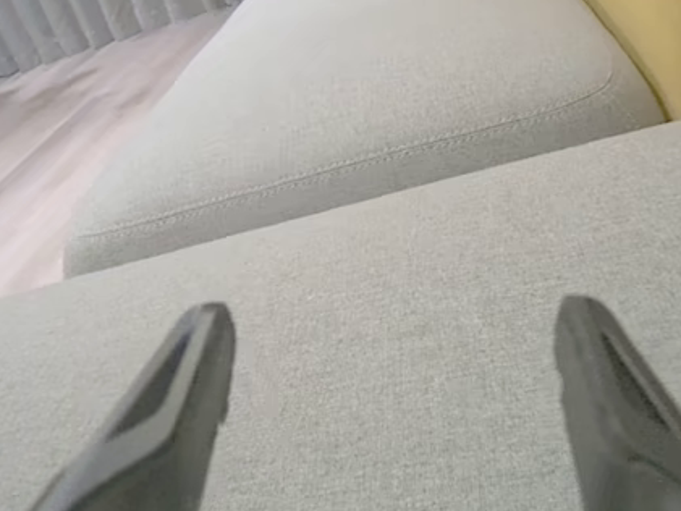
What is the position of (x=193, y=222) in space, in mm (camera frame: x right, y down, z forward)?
(-128, -29, 705)

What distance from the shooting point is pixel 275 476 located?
0.290 m

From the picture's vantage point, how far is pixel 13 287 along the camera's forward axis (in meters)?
1.628

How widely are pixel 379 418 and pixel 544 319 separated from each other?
0.253 ft

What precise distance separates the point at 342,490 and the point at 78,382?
0.596 feet

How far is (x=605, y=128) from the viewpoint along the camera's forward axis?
0.641 m

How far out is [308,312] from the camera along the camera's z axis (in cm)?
38.0

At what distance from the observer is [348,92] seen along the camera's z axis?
0.740 metres

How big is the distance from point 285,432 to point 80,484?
23.3cm

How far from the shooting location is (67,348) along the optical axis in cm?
44.1

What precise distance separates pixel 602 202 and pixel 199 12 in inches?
149.83

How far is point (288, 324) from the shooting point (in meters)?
0.376

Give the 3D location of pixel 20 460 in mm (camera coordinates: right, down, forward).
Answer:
(-141, 90, 357)

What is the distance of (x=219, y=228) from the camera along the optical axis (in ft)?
2.306

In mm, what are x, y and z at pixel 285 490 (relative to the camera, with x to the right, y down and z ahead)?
(-19, 83, 282)

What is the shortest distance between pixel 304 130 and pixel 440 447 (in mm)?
485

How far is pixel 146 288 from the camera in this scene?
484 millimetres

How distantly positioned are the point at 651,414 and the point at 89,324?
1.379ft
